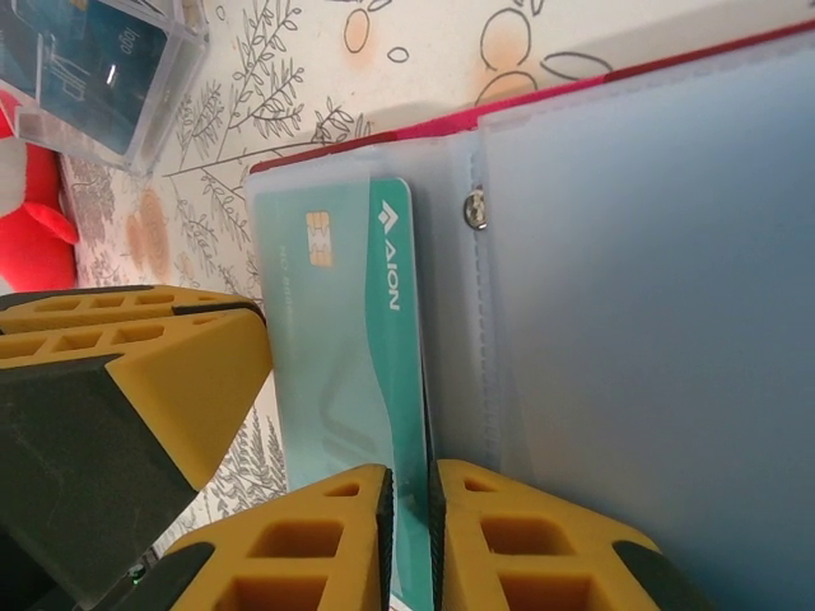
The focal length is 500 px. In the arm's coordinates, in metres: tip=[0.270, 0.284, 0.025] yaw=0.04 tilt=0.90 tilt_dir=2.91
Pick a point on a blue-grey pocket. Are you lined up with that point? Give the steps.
Blue-grey pocket: pixel (637, 318)
Where the gripper would land, going straight down: (414, 486)
Offset right in the image: about 0.034 m
Offset up in the image: about 0.038 m
Image right, in the arm's axes = (cos(yaw), sin(yaw)) = (cos(0.04), sin(0.04)) = (0.999, 0.040)
Image up, in the arm's axes = (-sin(yaw), cos(yaw)) = (-0.040, 0.999)
Move = offset right * image right + offset up * image up = 0.034 * (0.999, 0.040) + 0.038 * (-0.040, 0.999) = (0.032, 0.039) m
Target = tip + move = (0.270, 0.284) + (0.032, 0.039) = (0.302, 0.323) m
Distance to move = sqrt(0.032^2 + 0.039^2) = 0.050 m
Lined up (within 0.02 m)? 0.050 >= 0.02, so no
